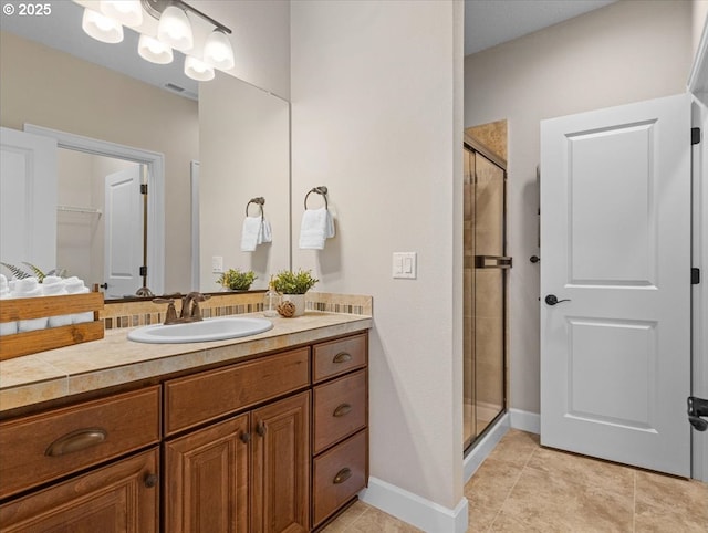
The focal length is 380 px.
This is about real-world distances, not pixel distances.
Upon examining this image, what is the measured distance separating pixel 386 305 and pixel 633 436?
1.64 meters

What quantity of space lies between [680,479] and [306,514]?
77.7 inches

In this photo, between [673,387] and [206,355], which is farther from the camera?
[673,387]

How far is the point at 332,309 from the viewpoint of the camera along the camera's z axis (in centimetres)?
198

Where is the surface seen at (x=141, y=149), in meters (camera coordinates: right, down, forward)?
(-0.88, -0.48, 1.59)

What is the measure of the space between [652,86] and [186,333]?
2849mm

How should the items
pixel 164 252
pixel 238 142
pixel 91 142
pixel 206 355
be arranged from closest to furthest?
pixel 206 355 < pixel 91 142 < pixel 164 252 < pixel 238 142

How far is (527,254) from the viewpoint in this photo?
267cm

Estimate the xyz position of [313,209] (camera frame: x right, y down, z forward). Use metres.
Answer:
(-0.21, -0.30, 2.04)

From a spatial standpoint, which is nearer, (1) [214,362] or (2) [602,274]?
(1) [214,362]

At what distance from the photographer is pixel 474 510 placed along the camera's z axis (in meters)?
1.78

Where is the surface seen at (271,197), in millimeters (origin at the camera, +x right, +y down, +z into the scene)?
(-449, -377, 2094)

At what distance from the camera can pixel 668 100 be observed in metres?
2.06

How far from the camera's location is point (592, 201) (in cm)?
226

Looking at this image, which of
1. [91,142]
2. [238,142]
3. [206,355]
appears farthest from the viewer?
[238,142]

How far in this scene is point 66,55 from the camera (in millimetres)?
1379

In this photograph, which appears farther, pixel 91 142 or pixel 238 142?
pixel 238 142

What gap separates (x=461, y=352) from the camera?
1.68 m

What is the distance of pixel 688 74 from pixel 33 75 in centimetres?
307

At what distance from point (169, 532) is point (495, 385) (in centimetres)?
210

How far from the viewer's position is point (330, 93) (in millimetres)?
1997

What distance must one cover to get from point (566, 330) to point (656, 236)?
2.30ft

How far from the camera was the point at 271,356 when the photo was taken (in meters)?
1.34
